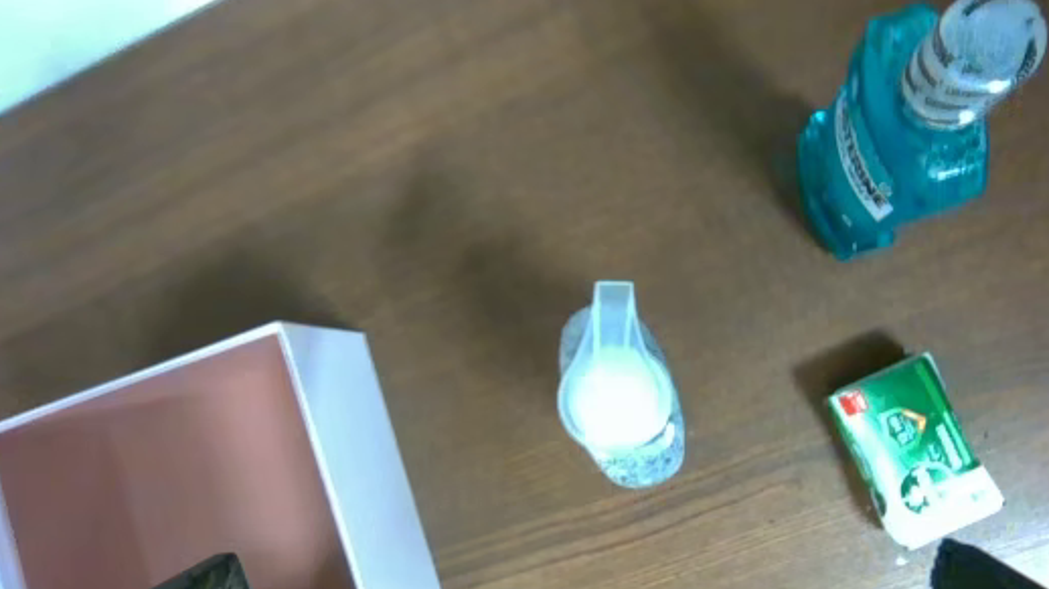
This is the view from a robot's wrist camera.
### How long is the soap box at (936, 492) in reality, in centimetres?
Somewhere around 8.6 cm.

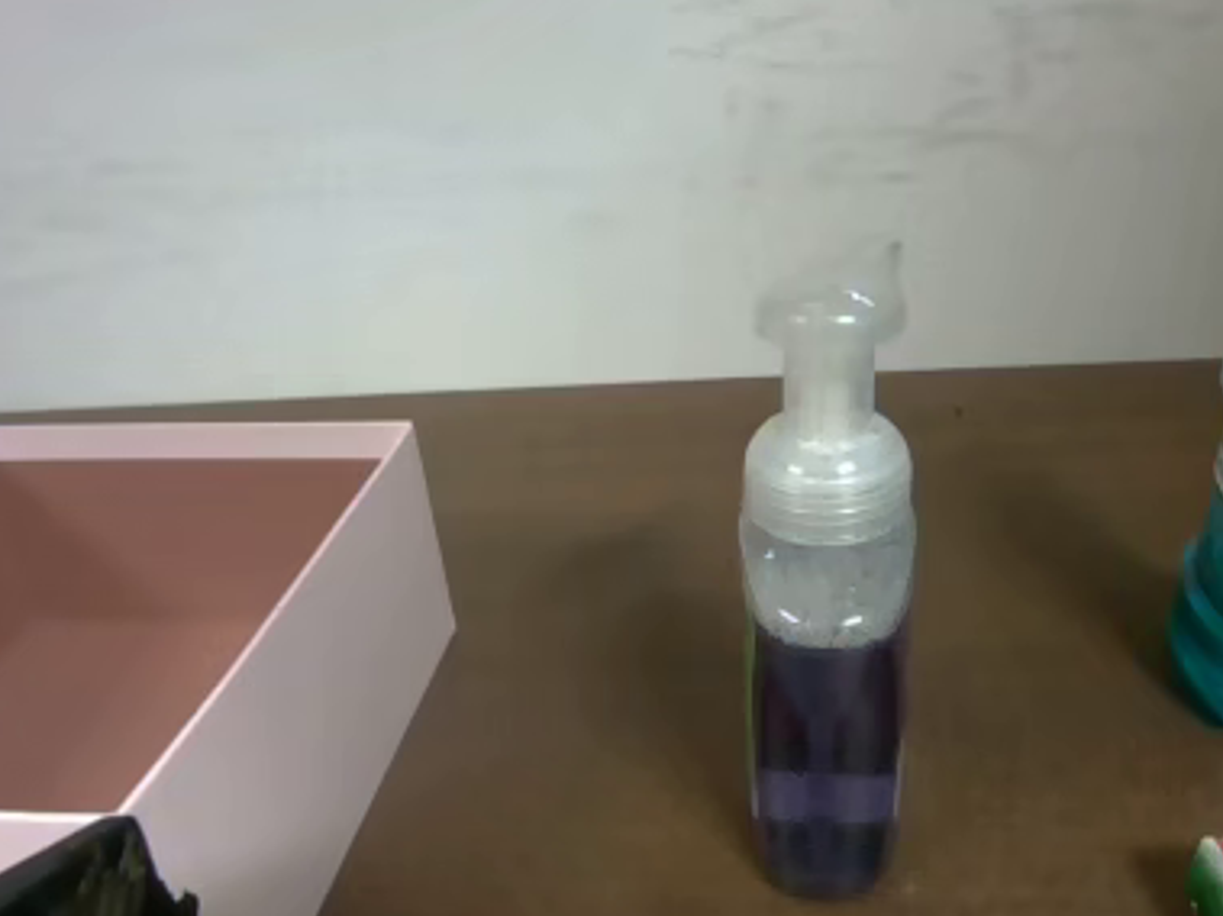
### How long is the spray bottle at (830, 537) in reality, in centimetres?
Somewhere around 16.9 cm.

